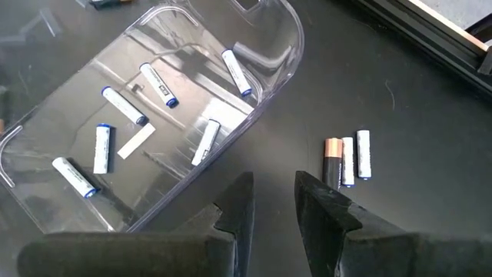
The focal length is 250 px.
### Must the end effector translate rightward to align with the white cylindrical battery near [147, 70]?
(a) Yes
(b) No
(b)

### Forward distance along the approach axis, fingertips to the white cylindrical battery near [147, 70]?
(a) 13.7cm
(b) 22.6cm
(a)

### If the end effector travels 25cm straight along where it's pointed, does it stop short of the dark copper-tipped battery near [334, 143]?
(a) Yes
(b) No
(b)

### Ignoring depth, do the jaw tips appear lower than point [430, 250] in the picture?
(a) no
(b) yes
(a)

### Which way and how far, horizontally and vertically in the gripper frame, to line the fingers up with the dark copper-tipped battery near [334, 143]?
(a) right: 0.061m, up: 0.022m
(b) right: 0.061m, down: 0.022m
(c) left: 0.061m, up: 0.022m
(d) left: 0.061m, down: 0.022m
(b)

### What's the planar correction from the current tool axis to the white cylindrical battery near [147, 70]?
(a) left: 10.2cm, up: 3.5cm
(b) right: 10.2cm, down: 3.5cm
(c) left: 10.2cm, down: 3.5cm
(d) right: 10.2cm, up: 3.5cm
(a)

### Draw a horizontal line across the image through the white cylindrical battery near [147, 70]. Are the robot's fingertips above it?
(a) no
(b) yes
(a)

